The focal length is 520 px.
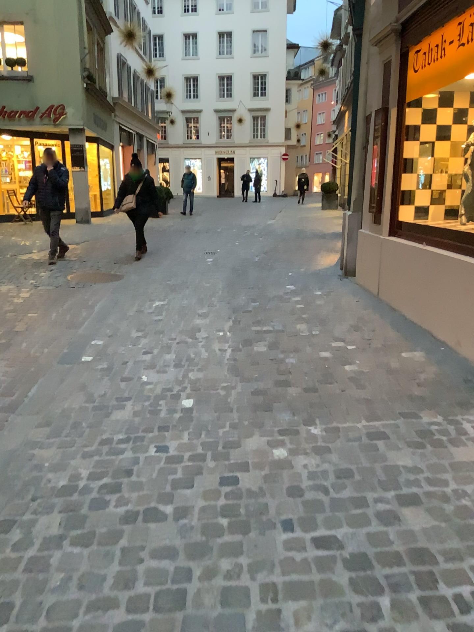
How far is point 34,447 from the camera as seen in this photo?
257cm

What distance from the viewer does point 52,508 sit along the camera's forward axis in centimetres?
209

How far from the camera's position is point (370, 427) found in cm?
267

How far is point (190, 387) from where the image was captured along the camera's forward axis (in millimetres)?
3256

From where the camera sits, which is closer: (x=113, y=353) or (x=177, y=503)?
(x=177, y=503)

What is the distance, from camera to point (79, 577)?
67.7 inches

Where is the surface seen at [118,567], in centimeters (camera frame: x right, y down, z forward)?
(-39, 87, 175)

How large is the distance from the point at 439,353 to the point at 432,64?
7.70 feet

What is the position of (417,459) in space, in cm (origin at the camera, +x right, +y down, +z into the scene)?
(81, 67, 234)

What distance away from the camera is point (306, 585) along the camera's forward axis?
5.43 ft

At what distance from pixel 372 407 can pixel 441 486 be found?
0.79 m

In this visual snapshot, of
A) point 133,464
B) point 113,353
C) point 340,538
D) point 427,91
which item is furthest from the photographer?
point 427,91

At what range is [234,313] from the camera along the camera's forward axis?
4.90 metres

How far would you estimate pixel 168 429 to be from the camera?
2.72 m

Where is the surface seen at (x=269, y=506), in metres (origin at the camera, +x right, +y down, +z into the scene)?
(0.13, 0.78, 2.05)

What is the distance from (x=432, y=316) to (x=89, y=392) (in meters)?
2.59

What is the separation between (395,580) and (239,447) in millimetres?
1013

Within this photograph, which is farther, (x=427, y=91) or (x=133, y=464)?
(x=427, y=91)

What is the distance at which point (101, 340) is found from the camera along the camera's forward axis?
425 cm

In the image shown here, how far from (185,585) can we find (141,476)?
0.68 metres

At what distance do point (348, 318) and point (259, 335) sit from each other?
34.9 inches

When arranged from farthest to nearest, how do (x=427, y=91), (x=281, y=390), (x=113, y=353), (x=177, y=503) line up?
(x=427, y=91), (x=113, y=353), (x=281, y=390), (x=177, y=503)
